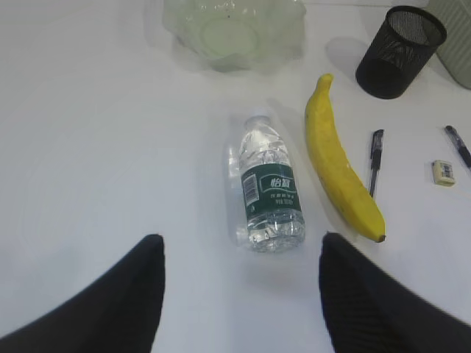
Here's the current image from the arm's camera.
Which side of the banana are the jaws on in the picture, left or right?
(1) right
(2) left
2
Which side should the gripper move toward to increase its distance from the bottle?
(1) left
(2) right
1
